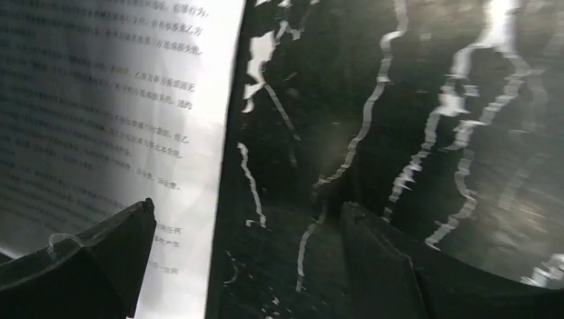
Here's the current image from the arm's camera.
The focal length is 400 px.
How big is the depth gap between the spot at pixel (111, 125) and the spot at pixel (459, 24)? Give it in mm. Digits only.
68
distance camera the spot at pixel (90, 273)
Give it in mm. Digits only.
92
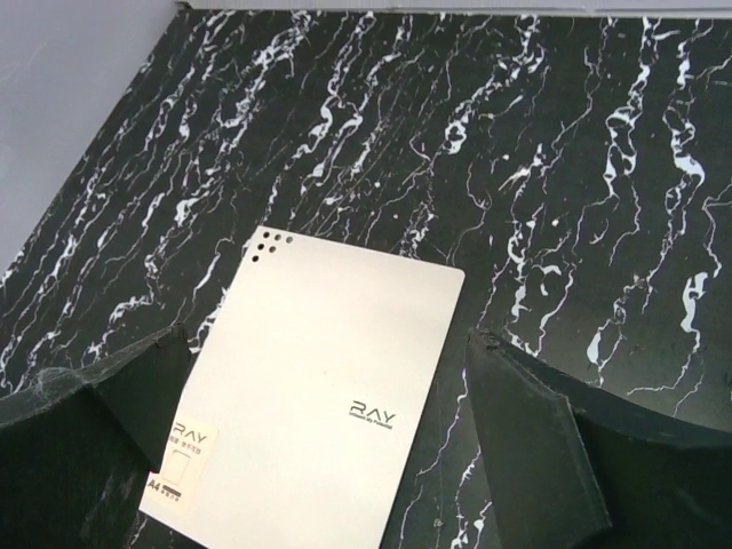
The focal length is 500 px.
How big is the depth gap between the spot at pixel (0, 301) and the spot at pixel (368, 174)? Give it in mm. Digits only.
117
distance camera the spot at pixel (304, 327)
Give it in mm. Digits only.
494
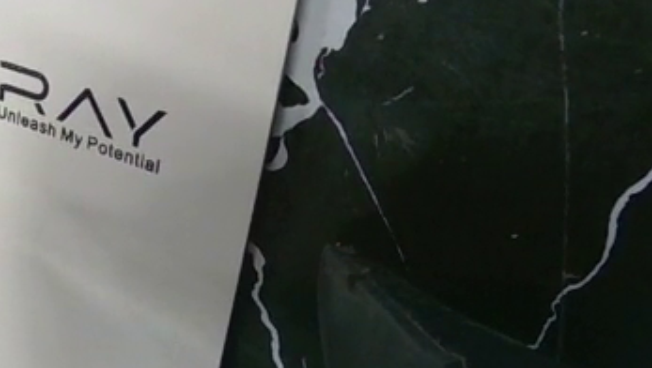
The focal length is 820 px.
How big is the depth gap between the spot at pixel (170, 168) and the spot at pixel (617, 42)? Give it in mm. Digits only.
29
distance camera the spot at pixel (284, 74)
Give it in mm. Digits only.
149
